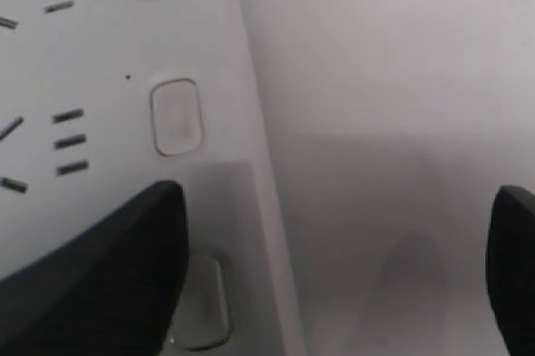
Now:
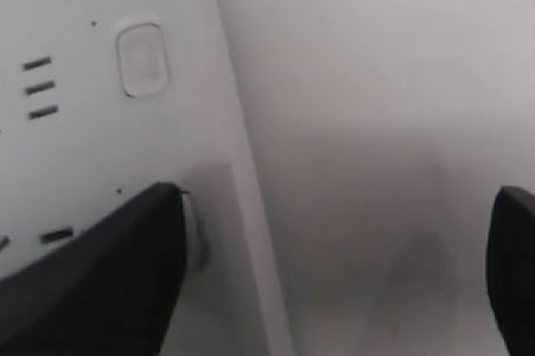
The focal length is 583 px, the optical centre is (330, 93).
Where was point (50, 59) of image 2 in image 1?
[82, 112]
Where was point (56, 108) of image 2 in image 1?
[86, 163]
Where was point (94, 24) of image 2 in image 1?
[128, 78]
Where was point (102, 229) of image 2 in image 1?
on the gripper
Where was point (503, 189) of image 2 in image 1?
on the gripper
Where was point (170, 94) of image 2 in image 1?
[203, 153]
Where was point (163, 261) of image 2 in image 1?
on the gripper
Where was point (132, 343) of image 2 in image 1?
on the gripper
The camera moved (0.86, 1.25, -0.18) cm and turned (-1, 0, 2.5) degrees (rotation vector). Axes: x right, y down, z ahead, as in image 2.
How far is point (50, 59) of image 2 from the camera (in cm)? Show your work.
Same point in image 1: (82, 112)
Lens distortion: small
Corrected for the turn = (82, 112) rotated by (1, 0, -2.5) degrees = (83, 113)
Disparity in y = 113 - 59 = 54 px
Pixels from centre = 113 - 93 = 20 px
Depth = (focal length · move down - pixels from centre · move ahead) / disparity = (583 · 1.25 - 20 · (-0.18)) / 54 = (728.75 - (-3.6)) / 54 = 732.35 / 54 = 13.6 cm
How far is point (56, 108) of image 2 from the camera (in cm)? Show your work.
Same point in image 1: (86, 163)
Lens distortion: small
Corrected for the turn = (86, 163) rotated by (1, 0, -2.5) degrees = (90, 163)
Disparity in y = 163 - 108 = 55 px
Pixels from centre = 163 - 93 = 70 px
Depth = (focal length · move down - pixels from centre · move ahead) / disparity = (583 · 1.25 - 70 · (-0.18)) / 55 = (728.75 - (-12.6)) / 55 = 741.35 / 55 = 13.5 cm
